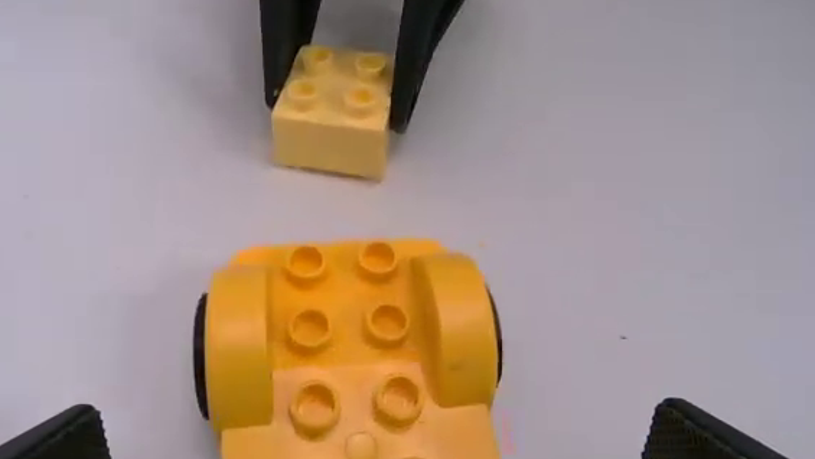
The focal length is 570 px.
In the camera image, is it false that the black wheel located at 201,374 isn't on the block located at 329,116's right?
No
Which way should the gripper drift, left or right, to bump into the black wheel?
Left
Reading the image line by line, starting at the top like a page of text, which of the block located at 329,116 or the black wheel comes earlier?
The block
